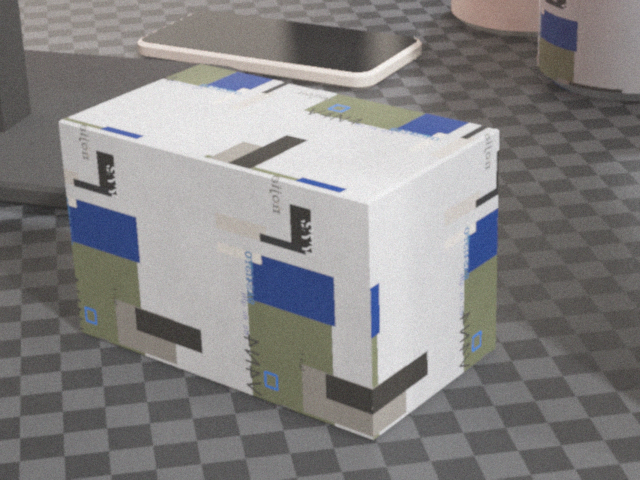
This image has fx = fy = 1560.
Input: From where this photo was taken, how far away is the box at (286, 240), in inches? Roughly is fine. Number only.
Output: 18
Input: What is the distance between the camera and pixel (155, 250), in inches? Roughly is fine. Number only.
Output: 20
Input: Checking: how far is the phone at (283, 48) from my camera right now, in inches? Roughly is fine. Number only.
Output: 32
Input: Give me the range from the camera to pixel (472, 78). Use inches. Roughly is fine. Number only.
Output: 31
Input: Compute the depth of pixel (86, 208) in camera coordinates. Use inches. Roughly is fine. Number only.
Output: 20
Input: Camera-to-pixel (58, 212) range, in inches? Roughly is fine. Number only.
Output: 25
